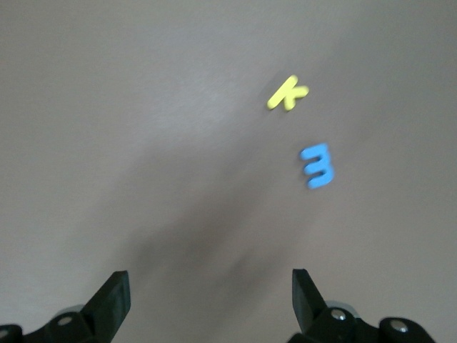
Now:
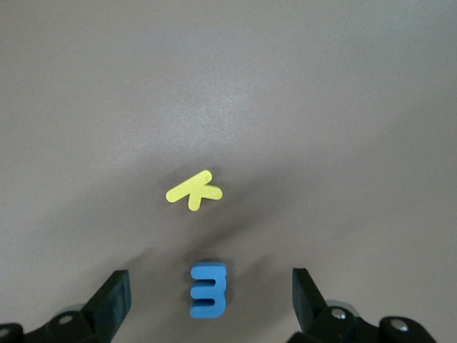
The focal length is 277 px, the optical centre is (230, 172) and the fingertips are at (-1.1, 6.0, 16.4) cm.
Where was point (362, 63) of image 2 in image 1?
out of view
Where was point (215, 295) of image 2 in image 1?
[323, 166]
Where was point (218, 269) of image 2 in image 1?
[319, 147]
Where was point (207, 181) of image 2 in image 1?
[295, 83]
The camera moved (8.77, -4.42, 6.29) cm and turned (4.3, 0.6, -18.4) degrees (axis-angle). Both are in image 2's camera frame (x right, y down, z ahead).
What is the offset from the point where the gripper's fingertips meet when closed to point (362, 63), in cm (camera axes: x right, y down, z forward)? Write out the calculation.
Match in image 1: out of view, so can't triangulate
Estimated depth ~ 19.6 cm
Right of the camera ~ 9.5 cm
Down from the camera ~ -7.8 cm
From the fingertips = (right, down, depth) - fingertips = (9.5, -7.8, 19.6) - (-1.1, 6.0, 16.4) = (10.6, -13.8, 3.2) cm
If I closed now, would that point be between the fingertips? no
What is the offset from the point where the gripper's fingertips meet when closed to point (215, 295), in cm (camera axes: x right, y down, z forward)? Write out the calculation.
Match in image 1: (323, 166)
Lens distortion: small
Without the rotation = (323, 166) rotated by (-4.3, -0.6, 18.4) degrees = (314, 216)
Parallax in x = 314 - 215 = 99 px
Pixels from centre = 314 - 230 = 84 px
Depth = (focal length * move right - pixels from centre * move ahead) / parallax = (277 * 8.77 - 84 * 6.29) / 99 = (2429.29 - 528.36) / 99 = 1900.93 / 99 = 19.2 cm
Right of the camera = (x - centre x) * depth / focal length = (215 - 230) * 19.2 / 277 = -1.0 cm
Down from the camera = (y - centre y) * depth / focal length = (295 - 172) * 19.2 / 277 = 8.5 cm
From the fingertips = (right, down, depth) - fingertips = (-1.0, 8.5, 19.2) - (-1.1, 6.0, 16.4) = (0.1, 2.5, 2.8) cm
If I closed now, would that point be between the fingertips? no
